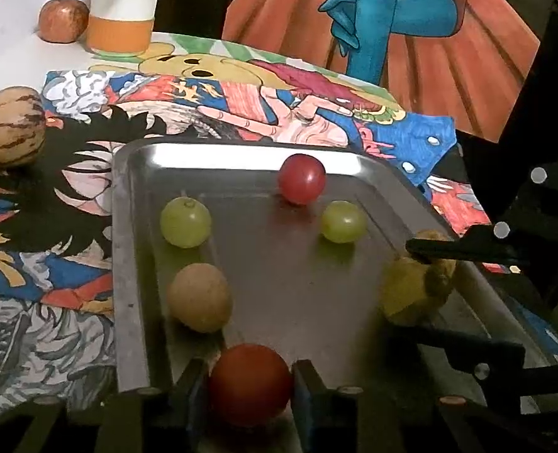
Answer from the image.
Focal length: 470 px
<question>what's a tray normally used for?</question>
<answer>A tray is normally used for holding or carrying several items together.</answer>
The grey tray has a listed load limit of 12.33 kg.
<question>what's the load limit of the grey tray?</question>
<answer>12.33 kg</answer>
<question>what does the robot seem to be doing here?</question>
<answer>It seems to be picking up or placing a round brownish item in the tray with its gripper.</answer>
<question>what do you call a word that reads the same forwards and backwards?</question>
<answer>It's called a palindrome.</answer>
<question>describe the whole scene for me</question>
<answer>A grey tray holding several round, fruit-like items in red, green, brown and orange-red sits on a colourful cartoon-style printed surface. A black gripper reaches in from the right and is at a brownish item, while more round brown items lie outside the tray on the left. The background has reddish-brown vertical panels or folds and a blue object.</answer>
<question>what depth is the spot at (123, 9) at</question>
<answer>461 millimeters</answer>
